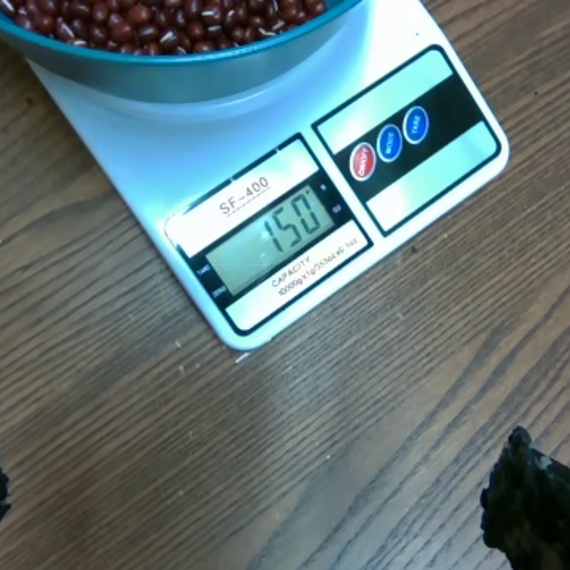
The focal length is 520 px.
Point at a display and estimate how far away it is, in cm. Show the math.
Position in the image: (284, 230)
Edge pixels: (219, 274), (322, 203)
Size in pixels = √((322 - 219)² + (274 - 203)²) = 125 px
True size ≈ 5.1 cm
Distance = focal length × true size / size in pixels = 520 × 5.1 / 125 = 21.2 cm
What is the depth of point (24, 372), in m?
0.21
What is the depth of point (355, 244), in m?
0.21
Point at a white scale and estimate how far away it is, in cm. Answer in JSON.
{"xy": [281, 181], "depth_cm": 20.9}
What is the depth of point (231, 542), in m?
0.21
